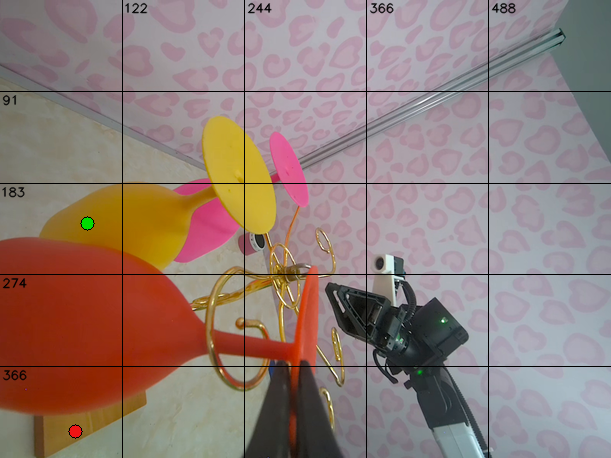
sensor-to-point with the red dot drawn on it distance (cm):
28
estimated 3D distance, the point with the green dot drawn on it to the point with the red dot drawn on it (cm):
28
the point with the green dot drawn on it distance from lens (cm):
16
